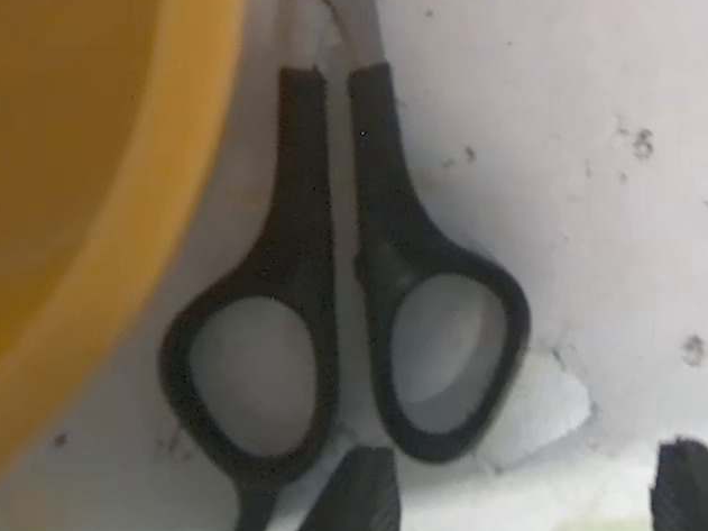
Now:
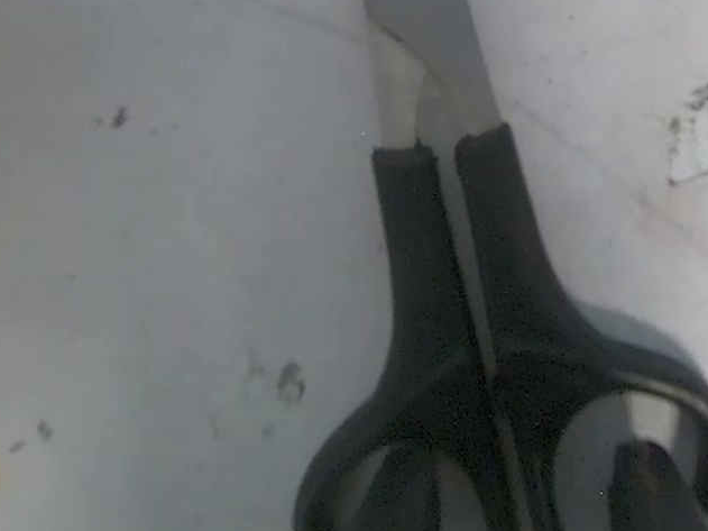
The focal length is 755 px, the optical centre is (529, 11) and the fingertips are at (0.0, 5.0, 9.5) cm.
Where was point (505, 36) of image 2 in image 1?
out of view
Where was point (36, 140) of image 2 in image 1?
out of view
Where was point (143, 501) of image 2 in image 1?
[530, 218]
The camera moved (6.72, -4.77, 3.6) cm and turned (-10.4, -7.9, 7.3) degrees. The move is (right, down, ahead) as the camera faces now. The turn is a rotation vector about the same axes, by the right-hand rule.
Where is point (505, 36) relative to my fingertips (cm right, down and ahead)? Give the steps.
In image 1: out of view, so can't triangulate
Estimated depth ≈ 8.9 cm
Right of the camera = (x − centre x) × depth ÷ focal length = (505 − 529) × 8.9 ÷ 755 = -0.3 cm
Down from the camera = (y − centre y) × depth ÷ focal length = (36 − 11) × 8.9 ÷ 755 = 0.3 cm
From the fingertips = (right, down, depth) − fingertips = (-0.3, 0.3, 8.9) − (0.0, 5.0, 9.5) = (-0.3, -4.7, -0.6) cm
Between the fingers? no
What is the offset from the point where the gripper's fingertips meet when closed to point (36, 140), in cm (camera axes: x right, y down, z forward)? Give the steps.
In image 1: out of view, so can't triangulate
Estimated depth ≈ 8.8 cm
Right of the camera = (x − centre x) × depth ÷ focal length = (36 − 529) × 8.8 ÷ 755 = -5.7 cm
Down from the camera = (y − centre y) × depth ÷ focal length = (140 − 11) × 8.8 ÷ 755 = 1.5 cm
From the fingertips = (right, down, depth) − fingertips = (-5.7, 1.5, 8.8) − (0.0, 5.0, 9.5) = (-5.7, -3.5, -0.7) cm
Between the fingers? no
